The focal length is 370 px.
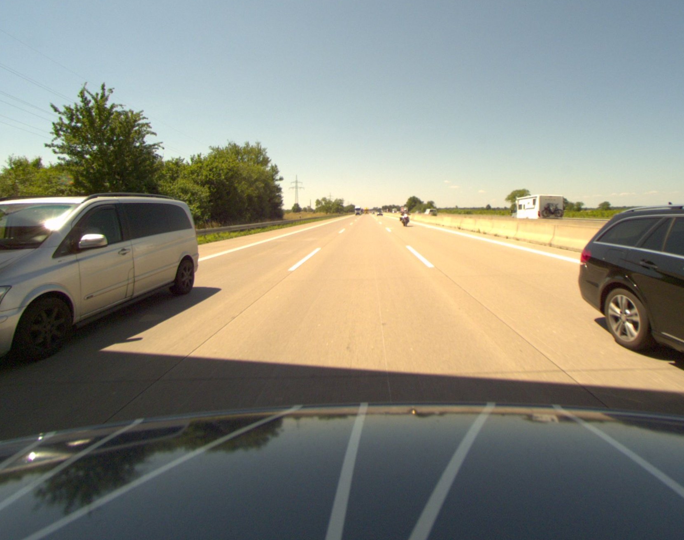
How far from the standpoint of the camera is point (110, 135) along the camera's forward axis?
2810 cm

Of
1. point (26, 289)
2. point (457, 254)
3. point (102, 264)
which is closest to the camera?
point (26, 289)

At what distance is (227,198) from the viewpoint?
3500 centimetres

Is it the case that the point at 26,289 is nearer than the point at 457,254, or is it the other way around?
the point at 26,289

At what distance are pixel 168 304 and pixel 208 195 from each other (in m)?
26.1

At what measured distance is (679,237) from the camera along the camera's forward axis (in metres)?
4.75

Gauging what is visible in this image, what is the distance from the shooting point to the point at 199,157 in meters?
34.3

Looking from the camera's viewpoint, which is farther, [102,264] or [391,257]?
[391,257]

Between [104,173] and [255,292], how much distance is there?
24.7 metres

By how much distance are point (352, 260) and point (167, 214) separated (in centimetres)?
659

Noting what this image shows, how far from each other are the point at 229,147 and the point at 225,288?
52482 millimetres

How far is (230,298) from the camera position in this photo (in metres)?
7.71

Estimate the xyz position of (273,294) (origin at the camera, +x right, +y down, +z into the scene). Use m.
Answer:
(-1.40, 0.47, 7.95)

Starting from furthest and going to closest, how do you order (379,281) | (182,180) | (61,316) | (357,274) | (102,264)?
(182,180)
(357,274)
(379,281)
(102,264)
(61,316)

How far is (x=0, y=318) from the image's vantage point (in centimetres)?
415

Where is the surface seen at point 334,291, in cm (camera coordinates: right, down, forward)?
(-14, 41, 800)

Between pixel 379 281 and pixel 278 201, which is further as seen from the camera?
pixel 278 201

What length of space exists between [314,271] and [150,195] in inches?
890

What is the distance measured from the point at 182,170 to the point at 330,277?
2746cm

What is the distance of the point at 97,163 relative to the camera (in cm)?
2713

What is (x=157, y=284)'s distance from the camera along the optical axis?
6.62 meters

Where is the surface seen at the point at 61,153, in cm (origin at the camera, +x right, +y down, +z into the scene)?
(-1988, -837, 2696)

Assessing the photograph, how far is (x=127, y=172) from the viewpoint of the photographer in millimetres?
28262
